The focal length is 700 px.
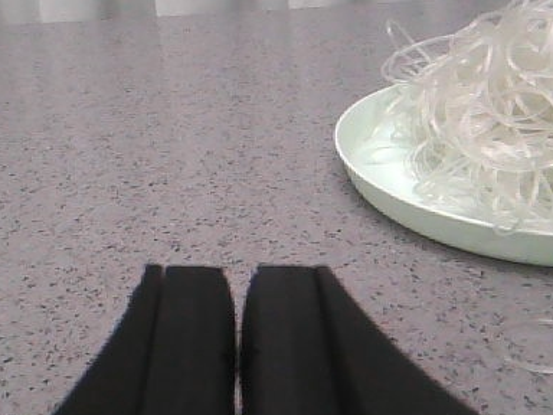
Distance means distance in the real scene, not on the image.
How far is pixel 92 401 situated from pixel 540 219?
227 millimetres

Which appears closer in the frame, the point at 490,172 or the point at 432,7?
the point at 490,172

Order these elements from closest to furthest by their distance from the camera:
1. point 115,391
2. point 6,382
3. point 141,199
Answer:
point 115,391, point 6,382, point 141,199

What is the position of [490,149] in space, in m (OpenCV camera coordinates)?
(0.086, -0.024, 0.289)

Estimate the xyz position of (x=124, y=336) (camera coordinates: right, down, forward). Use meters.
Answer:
(-0.020, 0.017, 0.093)

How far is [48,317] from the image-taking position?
0.262 metres

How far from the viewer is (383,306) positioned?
0.857 ft

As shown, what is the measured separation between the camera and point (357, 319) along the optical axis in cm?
9.8

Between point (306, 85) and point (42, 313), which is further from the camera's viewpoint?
point (306, 85)

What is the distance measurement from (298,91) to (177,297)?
37.7 centimetres

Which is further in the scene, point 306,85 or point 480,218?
point 306,85

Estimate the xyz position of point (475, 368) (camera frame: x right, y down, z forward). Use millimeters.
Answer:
(62, 50, 232)

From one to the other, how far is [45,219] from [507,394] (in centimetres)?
21.2

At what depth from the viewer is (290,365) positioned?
9.3 centimetres

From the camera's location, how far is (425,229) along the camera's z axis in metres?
0.293

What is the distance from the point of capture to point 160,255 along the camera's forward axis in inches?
11.63

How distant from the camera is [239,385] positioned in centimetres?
9.8

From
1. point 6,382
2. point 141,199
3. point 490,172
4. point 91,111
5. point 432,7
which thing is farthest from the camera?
point 432,7

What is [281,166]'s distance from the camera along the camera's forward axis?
367mm

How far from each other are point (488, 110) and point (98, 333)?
182mm

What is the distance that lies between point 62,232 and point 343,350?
25.0 cm

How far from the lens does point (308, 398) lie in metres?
0.088

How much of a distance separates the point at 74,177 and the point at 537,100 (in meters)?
0.226
